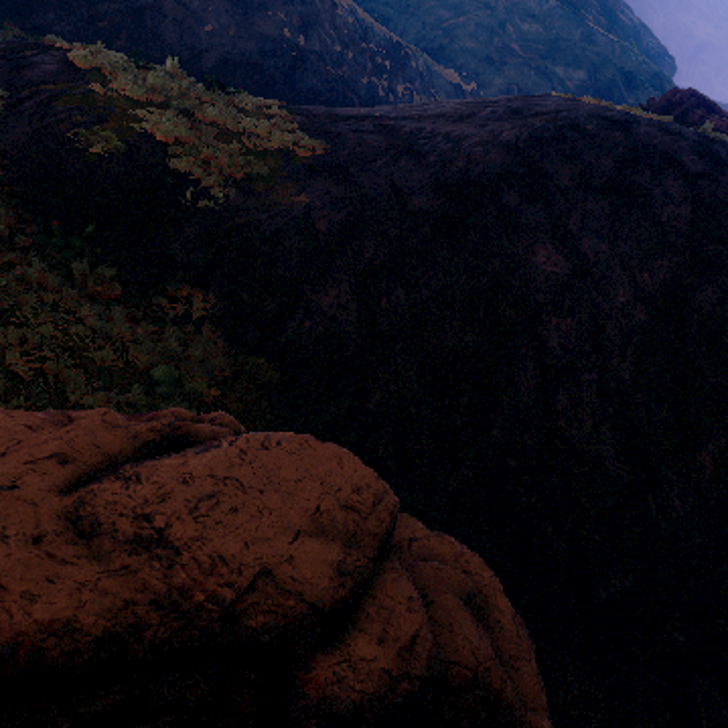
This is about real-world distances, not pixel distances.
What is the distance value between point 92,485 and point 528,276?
8468mm

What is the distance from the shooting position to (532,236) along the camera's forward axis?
36.7ft

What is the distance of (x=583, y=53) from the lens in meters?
47.3

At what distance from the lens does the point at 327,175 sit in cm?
1252

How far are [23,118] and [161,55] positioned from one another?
13.9 meters

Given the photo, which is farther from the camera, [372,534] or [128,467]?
[372,534]

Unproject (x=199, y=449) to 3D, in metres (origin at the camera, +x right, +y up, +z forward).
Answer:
(-0.91, -0.47, 3.96)

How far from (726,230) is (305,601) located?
1082 centimetres

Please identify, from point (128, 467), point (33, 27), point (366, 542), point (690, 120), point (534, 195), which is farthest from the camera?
point (33, 27)

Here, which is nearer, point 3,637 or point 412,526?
point 3,637

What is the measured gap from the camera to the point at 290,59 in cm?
2682

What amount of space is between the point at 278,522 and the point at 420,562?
1465 mm

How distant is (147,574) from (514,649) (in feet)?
8.84

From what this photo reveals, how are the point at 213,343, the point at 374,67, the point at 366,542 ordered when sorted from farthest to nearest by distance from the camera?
1. the point at 374,67
2. the point at 213,343
3. the point at 366,542

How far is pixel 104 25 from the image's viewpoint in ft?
71.4

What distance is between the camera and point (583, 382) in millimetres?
9318

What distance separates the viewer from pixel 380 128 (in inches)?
597

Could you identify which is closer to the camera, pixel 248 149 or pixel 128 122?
pixel 128 122

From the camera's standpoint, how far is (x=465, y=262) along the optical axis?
1071cm

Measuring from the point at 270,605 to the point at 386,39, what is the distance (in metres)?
39.5

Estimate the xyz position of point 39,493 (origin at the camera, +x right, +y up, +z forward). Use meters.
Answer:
(-1.46, -0.58, 3.28)

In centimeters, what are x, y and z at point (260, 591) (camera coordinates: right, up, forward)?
(-45, -103, 316)

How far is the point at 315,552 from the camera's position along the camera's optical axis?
347cm
